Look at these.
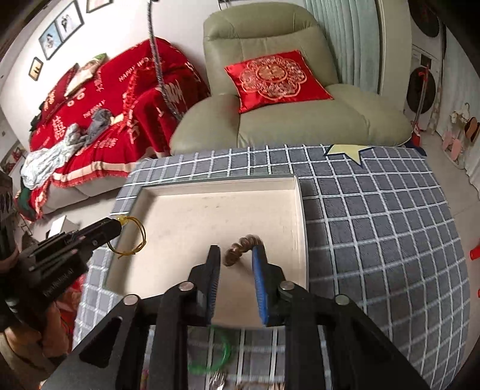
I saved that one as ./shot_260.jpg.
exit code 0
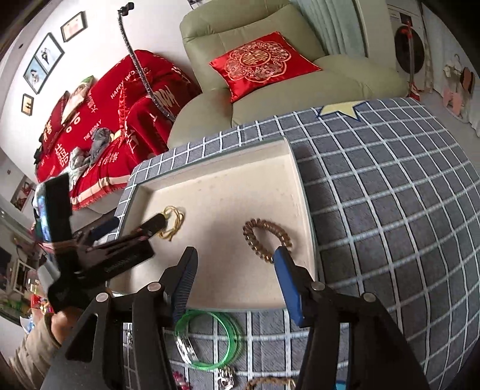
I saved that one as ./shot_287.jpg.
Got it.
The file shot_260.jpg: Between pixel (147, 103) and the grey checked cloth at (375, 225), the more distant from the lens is pixel (147, 103).
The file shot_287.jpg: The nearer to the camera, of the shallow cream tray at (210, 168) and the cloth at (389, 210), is the cloth.
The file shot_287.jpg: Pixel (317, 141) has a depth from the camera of 25 cm.
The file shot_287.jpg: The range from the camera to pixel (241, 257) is 20 cm.
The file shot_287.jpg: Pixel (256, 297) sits 17 cm from the camera.
